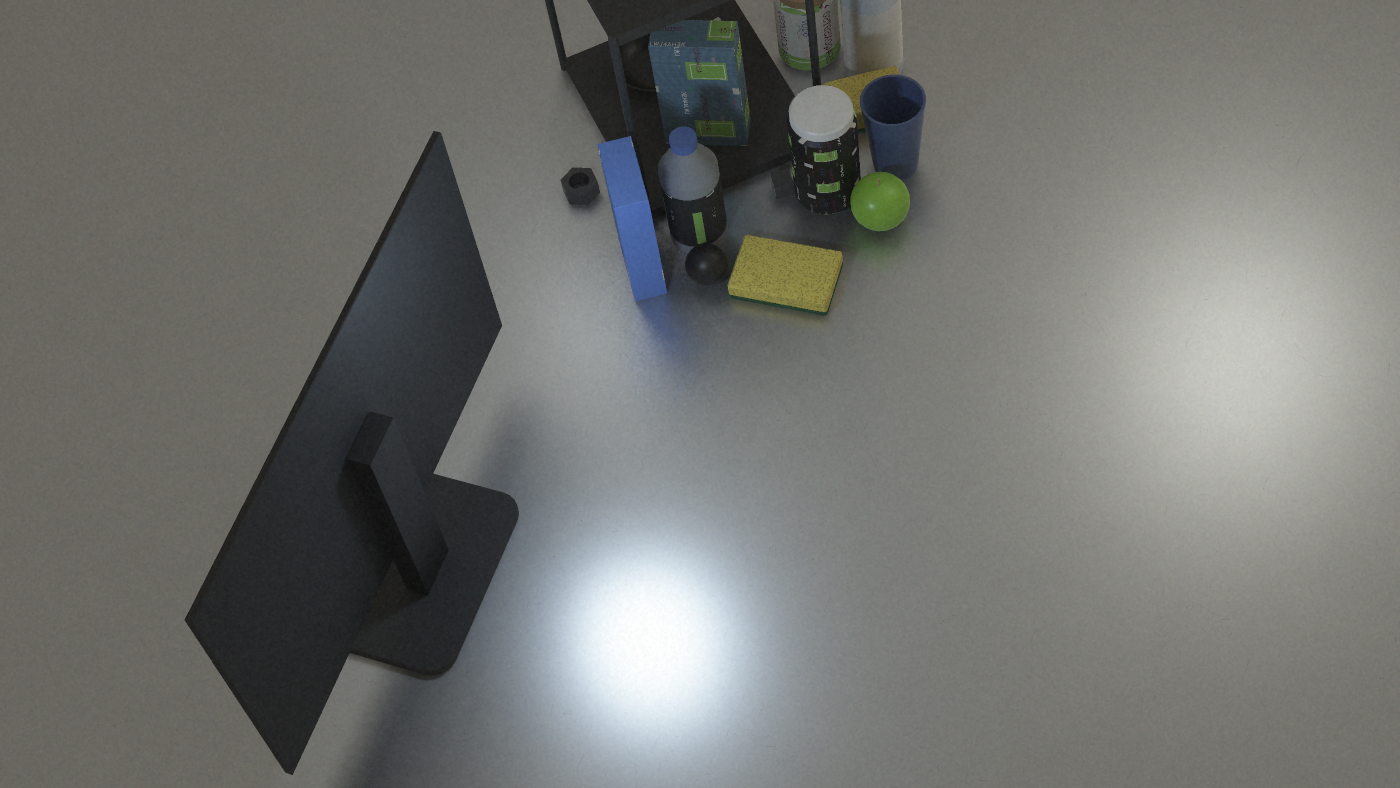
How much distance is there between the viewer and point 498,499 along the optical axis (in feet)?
7.97

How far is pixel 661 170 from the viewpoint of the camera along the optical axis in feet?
8.19

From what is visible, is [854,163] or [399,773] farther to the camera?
[854,163]

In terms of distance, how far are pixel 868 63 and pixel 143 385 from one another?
0.91 metres

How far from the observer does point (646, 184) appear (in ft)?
8.39

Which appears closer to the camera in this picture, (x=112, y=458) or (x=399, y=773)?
(x=399, y=773)

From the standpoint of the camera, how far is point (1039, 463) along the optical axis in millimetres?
2397

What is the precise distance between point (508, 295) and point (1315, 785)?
1024 millimetres

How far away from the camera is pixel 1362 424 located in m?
2.38

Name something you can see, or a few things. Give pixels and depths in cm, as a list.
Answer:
- bottle (692, 192): 248.7 cm
- jar (823, 148): 248.6 cm

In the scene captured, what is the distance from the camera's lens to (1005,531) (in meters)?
2.36

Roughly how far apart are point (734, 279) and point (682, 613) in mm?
403

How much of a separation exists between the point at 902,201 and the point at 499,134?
0.50 metres

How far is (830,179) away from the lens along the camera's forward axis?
8.313ft

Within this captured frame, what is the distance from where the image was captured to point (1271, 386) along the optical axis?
2.42m

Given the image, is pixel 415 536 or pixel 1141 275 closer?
pixel 415 536

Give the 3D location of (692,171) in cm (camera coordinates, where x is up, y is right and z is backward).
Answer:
(24.2, -0.8, -247.4)

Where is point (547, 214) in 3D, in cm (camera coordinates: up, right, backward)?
(20.8, -17.7, -263.7)
